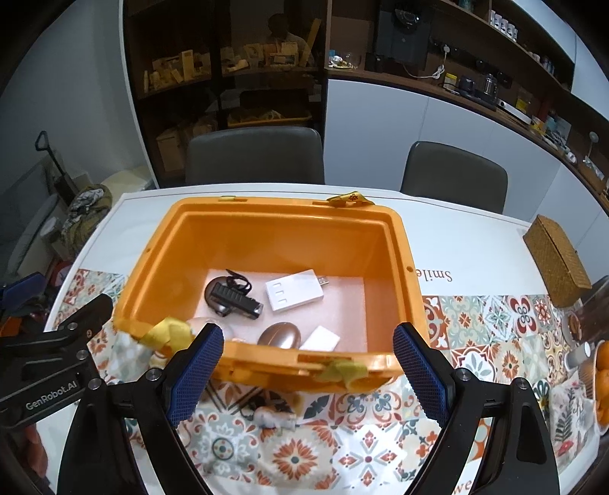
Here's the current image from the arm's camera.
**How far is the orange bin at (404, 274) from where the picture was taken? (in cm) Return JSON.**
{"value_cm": 21.4}

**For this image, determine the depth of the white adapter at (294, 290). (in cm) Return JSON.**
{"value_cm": 32.9}

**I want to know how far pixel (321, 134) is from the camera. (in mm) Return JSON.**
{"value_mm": 815}

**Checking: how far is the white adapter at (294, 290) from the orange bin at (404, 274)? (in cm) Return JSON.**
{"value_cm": 16.3}

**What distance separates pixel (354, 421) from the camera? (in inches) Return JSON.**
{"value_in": 9.6}

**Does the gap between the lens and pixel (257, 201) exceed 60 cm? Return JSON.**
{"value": false}

